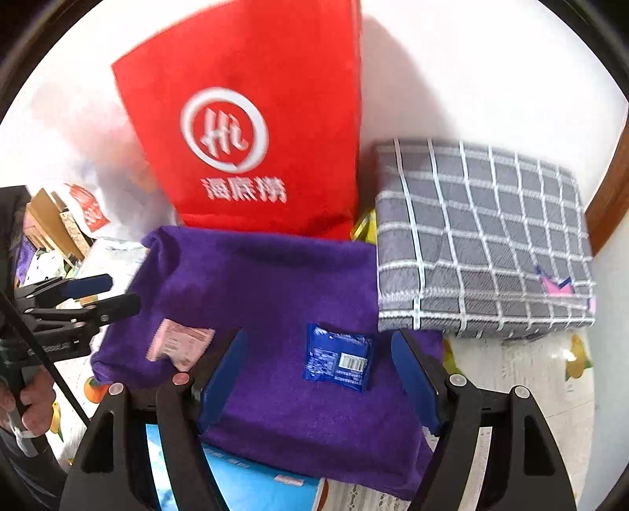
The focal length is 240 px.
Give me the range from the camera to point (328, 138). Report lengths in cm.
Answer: 17.1 cm
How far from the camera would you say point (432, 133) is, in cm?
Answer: 24.9 cm
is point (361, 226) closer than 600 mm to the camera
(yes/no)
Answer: yes
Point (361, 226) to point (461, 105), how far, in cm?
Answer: 20.4 cm
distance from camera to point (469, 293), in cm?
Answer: 18.2 cm
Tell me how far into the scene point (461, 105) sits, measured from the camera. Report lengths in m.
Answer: 0.205 m
